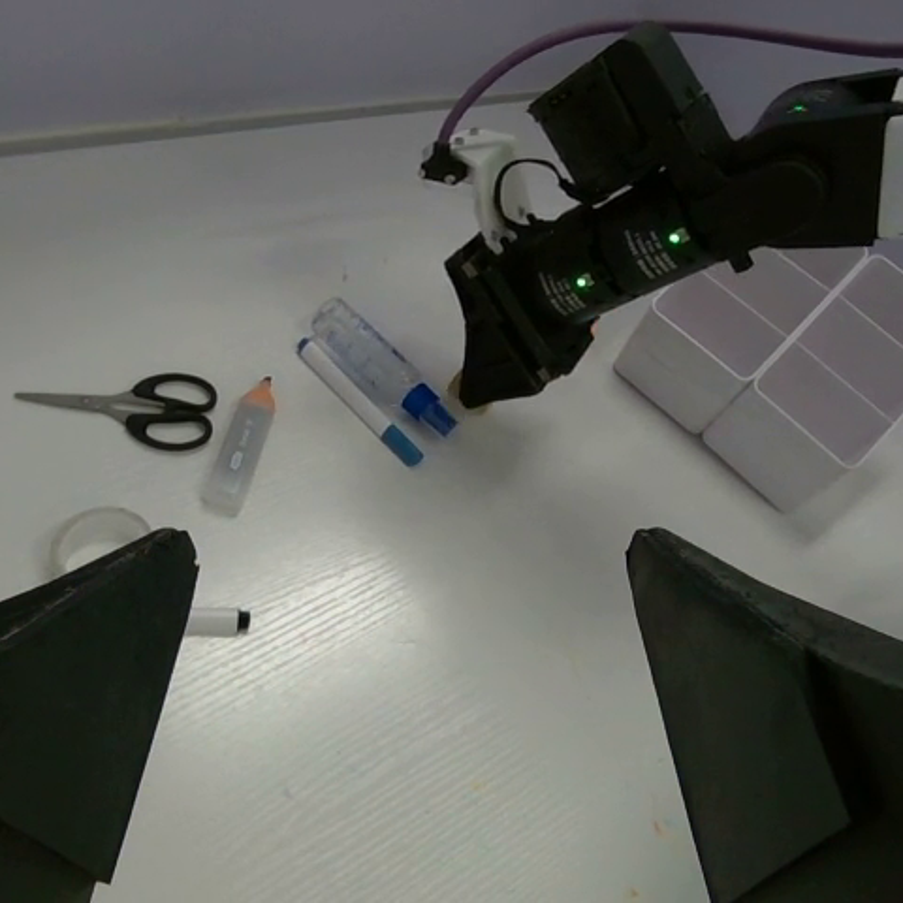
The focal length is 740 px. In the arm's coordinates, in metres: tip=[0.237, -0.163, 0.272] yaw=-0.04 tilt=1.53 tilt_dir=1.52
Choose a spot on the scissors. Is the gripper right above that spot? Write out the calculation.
Scissors: pixel (142, 409)
Going straight down, the gripper lands at: (279, 812)
Error right in the picture ≈ -0.114 m
Error up in the picture ≈ 0.223 m
Picture right, in the arm's axes = (cos(yaw), sin(yaw)) = (cos(-0.04), sin(-0.04)) = (0.999, -0.040)
Picture up, in the arm's axes = (-sin(yaw), cos(yaw)) = (0.040, 0.999)
Move = error right × picture right + error up × picture up = -0.114 × (0.999, -0.040) + 0.223 × (0.040, 0.999) = (-0.105, 0.227) m
Target = tip + move = (0.237, -0.163) + (-0.105, 0.227) = (0.132, 0.064) m
Length of the move = √((-0.105)² + 0.227²) = 0.250 m
Lined up (within 0.02 m)? 0.250 ≥ 0.02, so no
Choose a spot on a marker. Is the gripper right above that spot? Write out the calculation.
Marker: pixel (313, 356)
Going straight down, the gripper lands at: (279, 812)
Error right in the picture ≈ -0.015 m, ignoring height (the point only appears right of the landing spot because of the viewpoint)
Error up in the picture ≈ 0.292 m
Picture right, in the arm's axes = (cos(yaw), sin(yaw)) = (cos(-0.04), sin(-0.04)) = (0.999, -0.040)
Picture up, in the arm's axes = (-sin(yaw), cos(yaw)) = (0.040, 0.999)
Move = error right × picture right + error up × picture up = -0.015 × (0.999, -0.040) + 0.292 × (0.040, 0.999) = (-0.003, 0.292) m
Target = tip + move = (0.237, -0.163) + (-0.003, 0.292) = (0.234, 0.129) m
Length of the move = √((-0.003)² + 0.292²) = 0.292 m
Lined up (within 0.02 m)? 0.292 ≥ 0.02, so no
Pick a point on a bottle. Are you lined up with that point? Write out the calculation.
Bottle: pixel (371, 362)
Going straight down, the gripper lands at: (279, 812)
Error right in the picture ≈ 0.024 m
Error up in the picture ≈ 0.277 m
Picture right, in the arm's axes = (cos(yaw), sin(yaw)) = (cos(-0.04), sin(-0.04)) = (0.999, -0.040)
Picture up, in the arm's axes = (-sin(yaw), cos(yaw)) = (0.040, 0.999)
Move = error right × picture right + error up × picture up = 0.024 × (0.999, -0.040) + 0.277 × (0.040, 0.999) = (0.035, 0.276) m
Target = tip + move = (0.237, -0.163) + (0.035, 0.276) = (0.272, 0.113) m
Length of the move = √(0.035² + 0.276²) = 0.278 m
Lined up (within 0.02 m)? 0.278 ≥ 0.02, so no
